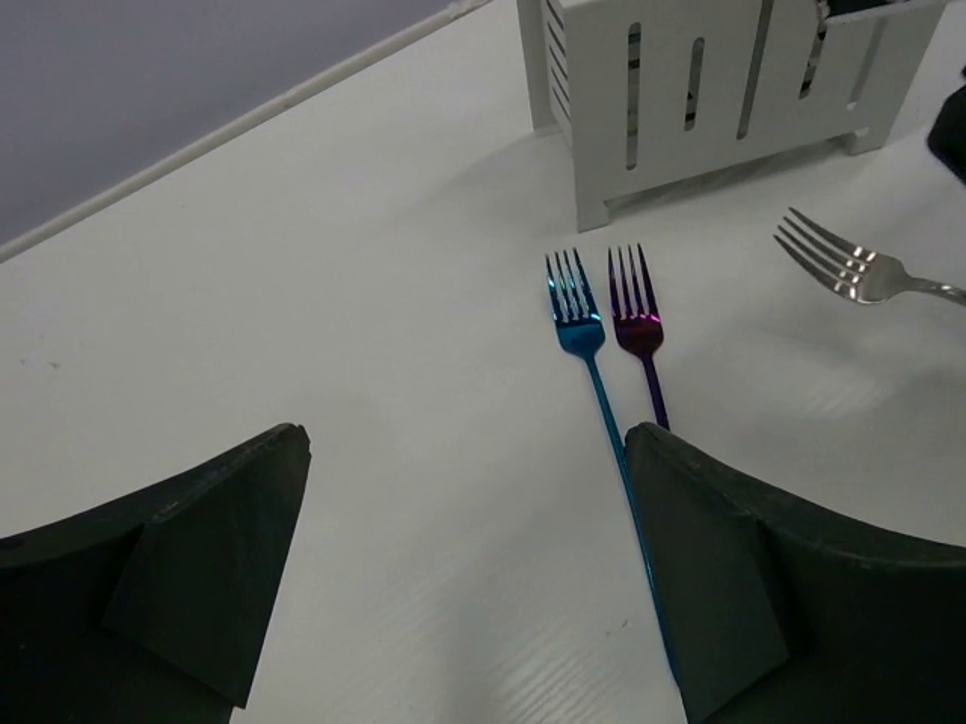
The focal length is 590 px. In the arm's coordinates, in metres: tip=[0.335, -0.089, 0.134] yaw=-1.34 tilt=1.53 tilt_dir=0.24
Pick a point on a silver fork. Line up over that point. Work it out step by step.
Silver fork: pixel (856, 272)
Where the gripper would land: (533, 579)
Gap right in the image ≈ 0.159 m
Gap up in the image ≈ 0.116 m
Image right, in the arm's axes = (cos(yaw), sin(yaw)) = (cos(-1.34), sin(-1.34)) = (0.229, -0.973)
Image up, in the arm's axes = (-sin(yaw), cos(yaw)) = (0.973, 0.229)
Move = gap right × image right + gap up × image up = 0.159 × (0.229, -0.973) + 0.116 × (0.973, 0.229) = (0.149, -0.128) m
Target = tip + move = (0.335, -0.089) + (0.149, -0.128) = (0.484, -0.217) m
Distance to move = √(0.149² + (-0.128)²) = 0.196 m
Lined up to begin with (within 0.02 m)? 0.196 ≥ 0.02, so no
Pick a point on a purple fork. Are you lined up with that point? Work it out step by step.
Purple fork: pixel (639, 328)
Where the gripper would land: (533, 579)
Gap right in the image ≈ 0.062 m
Gap up in the image ≈ 0.121 m
Image right, in the arm's axes = (cos(yaw), sin(yaw)) = (cos(-1.34), sin(-1.34)) = (0.229, -0.973)
Image up, in the arm's axes = (-sin(yaw), cos(yaw)) = (0.973, 0.229)
Move = gap right × image right + gap up × image up = 0.062 × (0.229, -0.973) + 0.121 × (0.973, 0.229) = (0.132, -0.033) m
Target = tip + move = (0.335, -0.089) + (0.132, -0.033) = (0.467, -0.122) m
Distance to move = √(0.132² + (-0.033)²) = 0.136 m
Lined up (within 0.02 m)? 0.136 ≥ 0.02, so no
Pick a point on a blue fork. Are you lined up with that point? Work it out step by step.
Blue fork: pixel (578, 323)
Where the gripper would land: (533, 579)
Gap right in the image ≈ 0.032 m
Gap up in the image ≈ 0.128 m
Image right, in the arm's axes = (cos(yaw), sin(yaw)) = (cos(-1.34), sin(-1.34)) = (0.229, -0.973)
Image up, in the arm's axes = (-sin(yaw), cos(yaw)) = (0.973, 0.229)
Move = gap right × image right + gap up × image up = 0.032 × (0.229, -0.973) + 0.128 × (0.973, 0.229) = (0.132, -0.002) m
Target = tip + move = (0.335, -0.089) + (0.132, -0.002) = (0.467, -0.091) m
Distance to move = √(0.132² + (-0.002)²) = 0.132 m
Lined up (within 0.02 m)? 0.132 ≥ 0.02, so no
